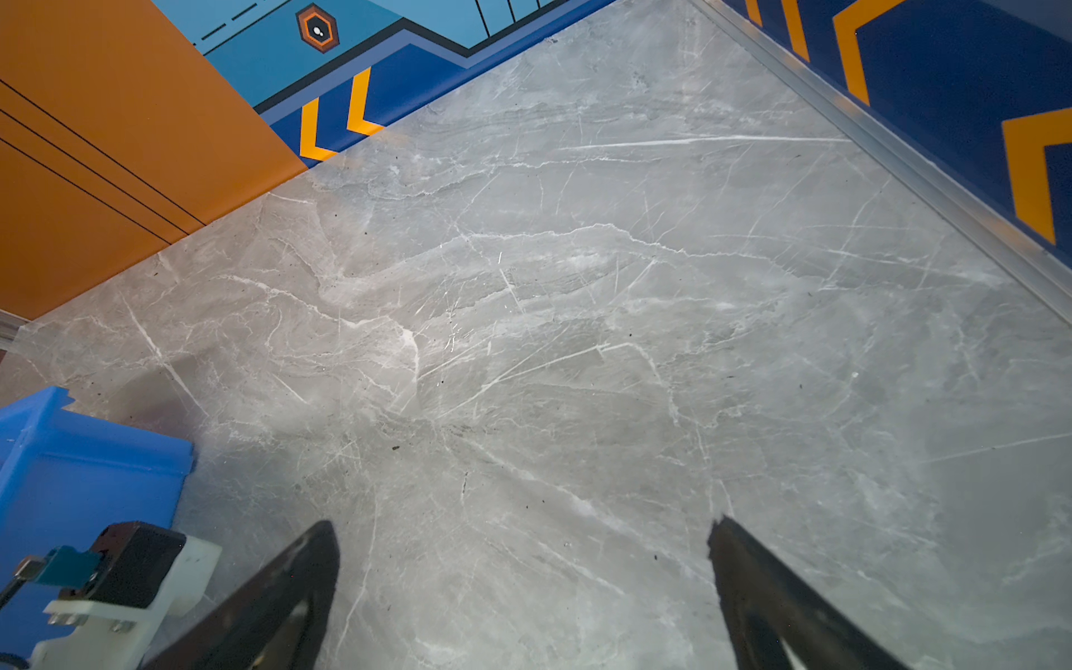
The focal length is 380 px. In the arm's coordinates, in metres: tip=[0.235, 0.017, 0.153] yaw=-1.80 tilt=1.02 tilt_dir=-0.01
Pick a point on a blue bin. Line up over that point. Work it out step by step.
Blue bin: at (91, 473)
Where the gripper would land: (607, 543)
Offset right in the picture: about -0.374 m
Offset up in the picture: about 0.046 m
Picture right, in the arm's axes = (cos(yaw), sin(yaw)) = (cos(-1.80), sin(-1.80)) = (-0.227, -0.974)
Picture up, in the arm's axes = (-sin(yaw), cos(yaw)) = (0.974, -0.227)
Move = offset right * picture right + offset up * picture up = -0.374 * (-0.227, -0.974) + 0.046 * (0.974, -0.227) = (0.130, 0.354) m
Target = tip + move = (0.235, 0.017) + (0.130, 0.354) = (0.365, 0.371) m
Length of the move = sqrt(0.130^2 + 0.354^2) = 0.377 m
Lined up to begin with (within 0.02 m)? 0.377 >= 0.02, so no
